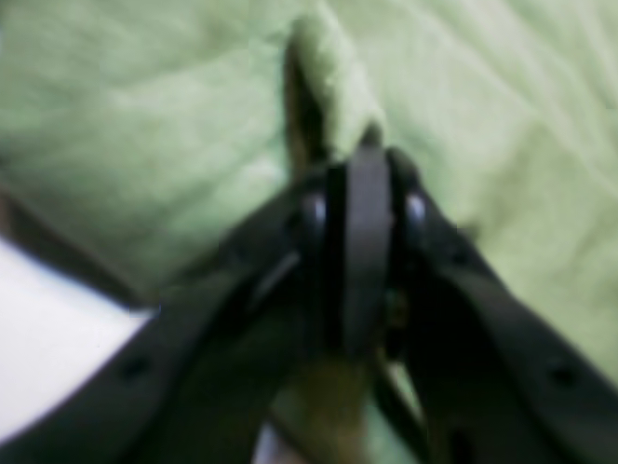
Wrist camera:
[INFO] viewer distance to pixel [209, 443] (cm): 7
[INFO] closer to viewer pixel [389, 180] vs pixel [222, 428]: pixel [222, 428]
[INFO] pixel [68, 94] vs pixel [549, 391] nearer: pixel [549, 391]
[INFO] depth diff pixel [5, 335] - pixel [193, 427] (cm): 3
